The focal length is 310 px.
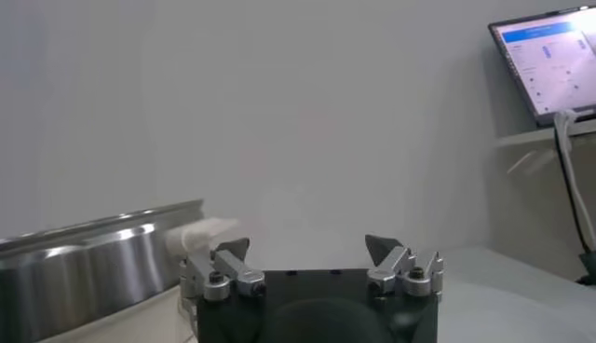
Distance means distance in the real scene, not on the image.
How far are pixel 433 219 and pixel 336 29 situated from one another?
457 millimetres

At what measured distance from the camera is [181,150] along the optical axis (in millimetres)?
676

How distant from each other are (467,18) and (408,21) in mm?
132

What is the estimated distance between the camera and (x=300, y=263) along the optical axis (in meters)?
0.66

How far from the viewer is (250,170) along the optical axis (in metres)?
0.67

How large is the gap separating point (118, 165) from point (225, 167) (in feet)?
0.78

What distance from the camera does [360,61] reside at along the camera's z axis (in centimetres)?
65.5

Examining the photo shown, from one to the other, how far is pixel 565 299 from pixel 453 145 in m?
0.35

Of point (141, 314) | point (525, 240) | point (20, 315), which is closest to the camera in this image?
point (20, 315)

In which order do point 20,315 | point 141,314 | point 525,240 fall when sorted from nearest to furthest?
point 20,315
point 141,314
point 525,240

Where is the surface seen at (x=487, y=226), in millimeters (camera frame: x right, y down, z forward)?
(403, 107, 653)

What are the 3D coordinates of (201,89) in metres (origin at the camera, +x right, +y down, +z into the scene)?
(-0.213, -0.191, 0.664)

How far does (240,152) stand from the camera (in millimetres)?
671

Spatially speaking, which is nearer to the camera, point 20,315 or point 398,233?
point 20,315

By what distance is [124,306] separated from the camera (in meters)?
0.25

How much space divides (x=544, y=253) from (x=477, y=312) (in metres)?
0.42

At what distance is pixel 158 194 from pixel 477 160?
0.70 metres

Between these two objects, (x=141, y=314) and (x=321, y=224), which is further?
(x=321, y=224)

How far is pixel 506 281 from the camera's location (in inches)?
18.01

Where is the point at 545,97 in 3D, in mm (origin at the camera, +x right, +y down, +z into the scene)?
(461, -150, 570)

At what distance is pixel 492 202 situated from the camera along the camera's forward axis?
0.65 metres

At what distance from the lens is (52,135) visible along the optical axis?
667 millimetres
